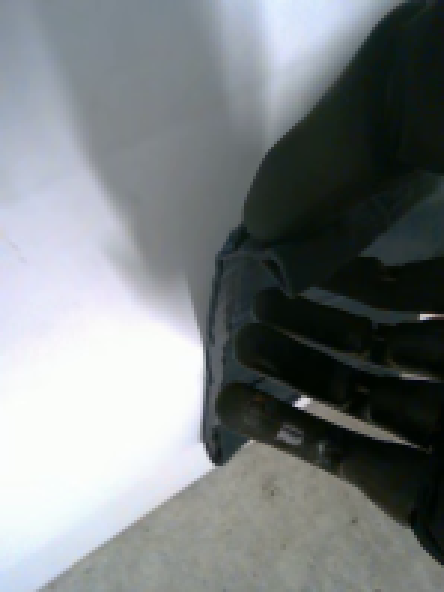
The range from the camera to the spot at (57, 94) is 11.4 centimeters.
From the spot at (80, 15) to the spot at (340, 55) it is 11.2 centimeters.
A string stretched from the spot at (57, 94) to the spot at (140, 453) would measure 32.6 centimeters.
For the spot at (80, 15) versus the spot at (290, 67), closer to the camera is the spot at (80, 15).
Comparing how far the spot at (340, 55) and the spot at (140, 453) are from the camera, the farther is the spot at (140, 453).
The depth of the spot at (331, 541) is 49.9 centimeters.
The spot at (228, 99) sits 14.5 centimeters from the camera.
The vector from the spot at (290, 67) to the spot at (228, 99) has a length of 3.1 centimeters.
